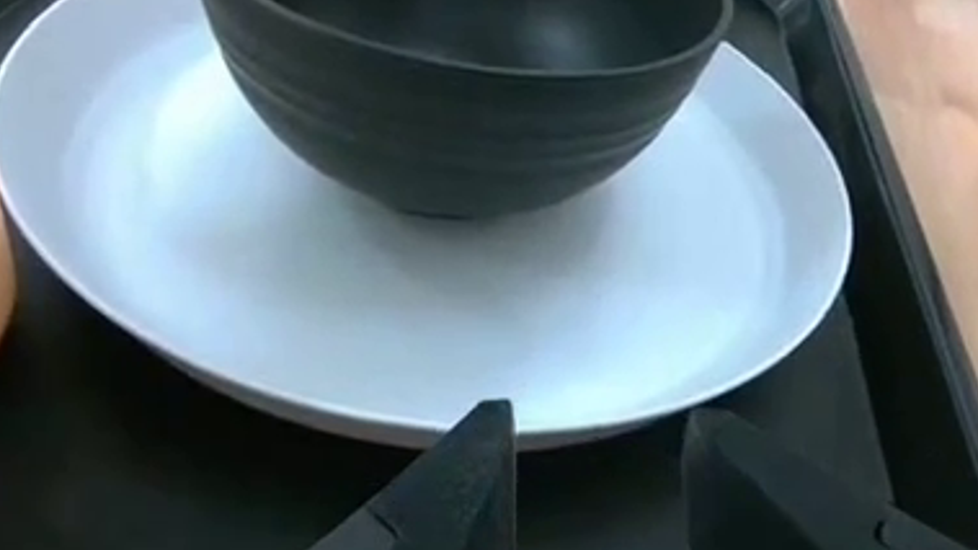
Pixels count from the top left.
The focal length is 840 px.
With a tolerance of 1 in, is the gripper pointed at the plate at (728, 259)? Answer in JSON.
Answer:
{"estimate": false}
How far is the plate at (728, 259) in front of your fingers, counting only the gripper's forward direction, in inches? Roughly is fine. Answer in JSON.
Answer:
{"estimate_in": 6}
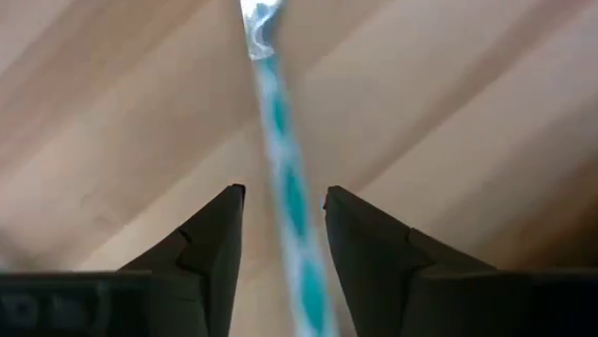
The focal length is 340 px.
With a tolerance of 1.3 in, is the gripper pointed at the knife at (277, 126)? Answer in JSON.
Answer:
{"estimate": true}
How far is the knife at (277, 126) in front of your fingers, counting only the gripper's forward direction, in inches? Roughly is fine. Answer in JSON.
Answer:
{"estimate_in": 1}
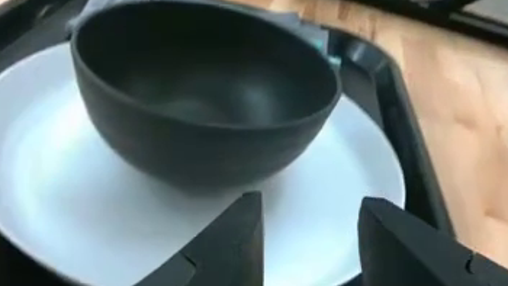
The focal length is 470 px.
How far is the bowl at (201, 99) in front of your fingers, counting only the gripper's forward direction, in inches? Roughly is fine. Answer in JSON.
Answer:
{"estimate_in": 7}
